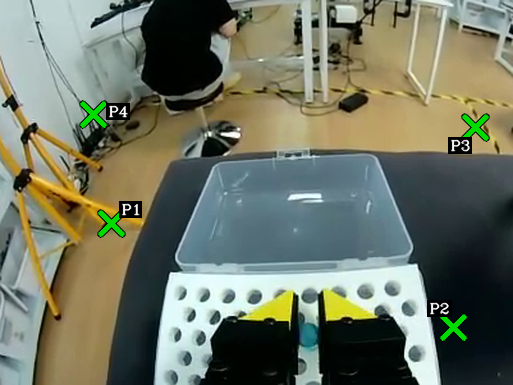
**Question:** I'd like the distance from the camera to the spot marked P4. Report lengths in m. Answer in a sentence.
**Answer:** The range from the camera to the spot marked P4 is 1.87 meters.

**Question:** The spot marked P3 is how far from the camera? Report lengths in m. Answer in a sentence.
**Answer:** The depth of the spot marked P3 is 1.29 meters.

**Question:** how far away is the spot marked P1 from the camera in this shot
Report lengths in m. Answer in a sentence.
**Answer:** Along the camera's viewing axis, the spot marked P1 is 1.31 meters out.

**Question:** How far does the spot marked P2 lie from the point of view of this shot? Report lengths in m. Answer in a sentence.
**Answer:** Measured from the camera, the spot marked P2 is 0.14 meters away.

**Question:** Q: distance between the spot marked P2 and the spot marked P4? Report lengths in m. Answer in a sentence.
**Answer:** The vector from the spot marked P2 to the spot marked P4 has a length of 2.40 meters.

